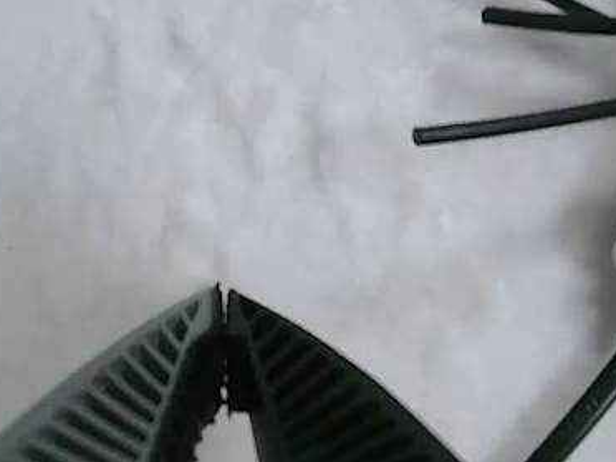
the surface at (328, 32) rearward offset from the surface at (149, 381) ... 0.090 m
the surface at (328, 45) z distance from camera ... 0.191 m
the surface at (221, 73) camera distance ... 0.197 m
